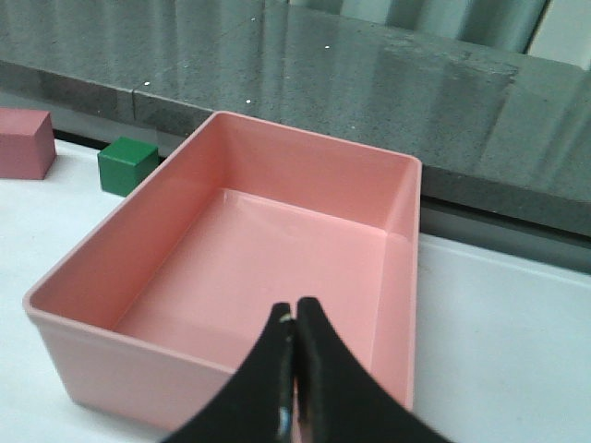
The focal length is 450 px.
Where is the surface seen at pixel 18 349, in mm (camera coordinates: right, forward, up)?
(-215, 361, -109)

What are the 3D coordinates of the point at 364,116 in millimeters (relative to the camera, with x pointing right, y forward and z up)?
(94, 593, 123)

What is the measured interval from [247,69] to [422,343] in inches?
17.91

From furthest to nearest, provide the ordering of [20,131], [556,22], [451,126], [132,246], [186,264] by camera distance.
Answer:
[556,22], [451,126], [20,131], [186,264], [132,246]

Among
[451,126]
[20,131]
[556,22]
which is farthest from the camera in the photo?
[556,22]

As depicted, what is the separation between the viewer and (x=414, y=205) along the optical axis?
42.8 centimetres

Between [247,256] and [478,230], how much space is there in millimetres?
279

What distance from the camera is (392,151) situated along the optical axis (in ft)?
1.642

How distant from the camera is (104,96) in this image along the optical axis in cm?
55.5

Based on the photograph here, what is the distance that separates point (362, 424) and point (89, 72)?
0.604 meters

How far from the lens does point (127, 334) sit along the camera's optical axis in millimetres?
377

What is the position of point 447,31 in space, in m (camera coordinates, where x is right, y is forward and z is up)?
(0.351, 1.039, 0.406)

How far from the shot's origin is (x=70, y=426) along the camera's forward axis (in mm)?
319

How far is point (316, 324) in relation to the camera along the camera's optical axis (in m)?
0.098

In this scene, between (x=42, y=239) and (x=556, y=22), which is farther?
(x=556, y=22)

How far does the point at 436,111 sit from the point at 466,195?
183mm

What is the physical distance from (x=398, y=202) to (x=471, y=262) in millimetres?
111

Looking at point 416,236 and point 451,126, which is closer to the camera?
point 416,236

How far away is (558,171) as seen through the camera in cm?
54.1

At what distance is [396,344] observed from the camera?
1.054ft

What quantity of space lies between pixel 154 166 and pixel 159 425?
31.1 centimetres

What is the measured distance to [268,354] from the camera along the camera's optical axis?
8.6 centimetres

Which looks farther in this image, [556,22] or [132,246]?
[556,22]
